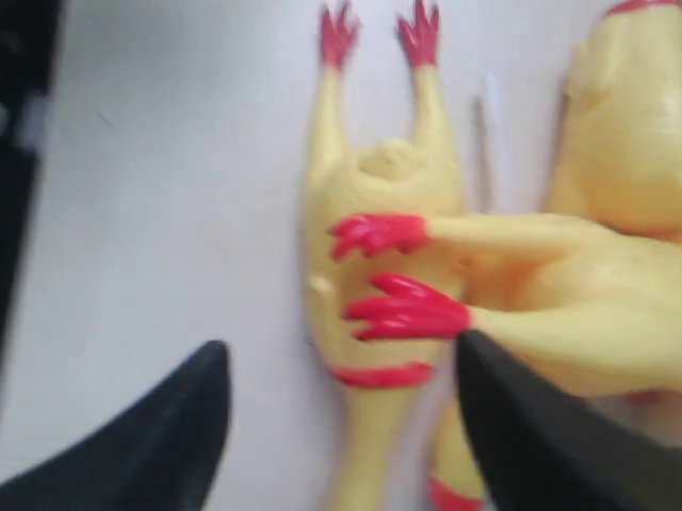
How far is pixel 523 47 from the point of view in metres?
0.344

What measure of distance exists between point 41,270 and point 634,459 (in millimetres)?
308

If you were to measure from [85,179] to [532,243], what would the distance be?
0.251 meters

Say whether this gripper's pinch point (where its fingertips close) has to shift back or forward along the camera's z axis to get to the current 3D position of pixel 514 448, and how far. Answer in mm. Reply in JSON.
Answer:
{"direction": "back", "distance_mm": 30}

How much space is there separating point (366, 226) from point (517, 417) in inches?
5.99

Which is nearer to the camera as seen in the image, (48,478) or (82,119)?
(48,478)

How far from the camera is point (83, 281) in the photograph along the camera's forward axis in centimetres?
29.9

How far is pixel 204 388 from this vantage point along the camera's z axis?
10.1 cm

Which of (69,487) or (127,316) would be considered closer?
(69,487)

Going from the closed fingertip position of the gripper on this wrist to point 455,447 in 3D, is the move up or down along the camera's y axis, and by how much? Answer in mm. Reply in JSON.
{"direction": "down", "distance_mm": 81}

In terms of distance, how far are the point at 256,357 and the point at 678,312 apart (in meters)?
0.212

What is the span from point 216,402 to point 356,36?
28.2 centimetres

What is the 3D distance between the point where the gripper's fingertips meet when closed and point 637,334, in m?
0.160

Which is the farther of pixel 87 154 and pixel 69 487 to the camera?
pixel 87 154

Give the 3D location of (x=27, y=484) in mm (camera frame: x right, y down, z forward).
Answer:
(-40, 32, 67)

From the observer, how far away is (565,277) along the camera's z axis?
0.245 meters

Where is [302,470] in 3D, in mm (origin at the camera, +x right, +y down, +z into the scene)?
(-21, 135, 302)

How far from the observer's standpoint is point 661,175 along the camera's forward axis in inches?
10.34

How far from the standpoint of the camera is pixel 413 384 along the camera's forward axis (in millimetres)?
263

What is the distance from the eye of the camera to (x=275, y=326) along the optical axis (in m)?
0.307

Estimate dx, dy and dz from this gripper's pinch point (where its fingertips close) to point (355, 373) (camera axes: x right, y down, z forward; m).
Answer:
(0.006, 0.036, 0.141)

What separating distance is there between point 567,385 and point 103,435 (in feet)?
0.684

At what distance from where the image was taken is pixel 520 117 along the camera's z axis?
336 millimetres

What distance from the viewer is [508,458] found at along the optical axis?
0.093 meters

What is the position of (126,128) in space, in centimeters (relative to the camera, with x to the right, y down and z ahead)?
(-12.8, -6.3, 31.8)
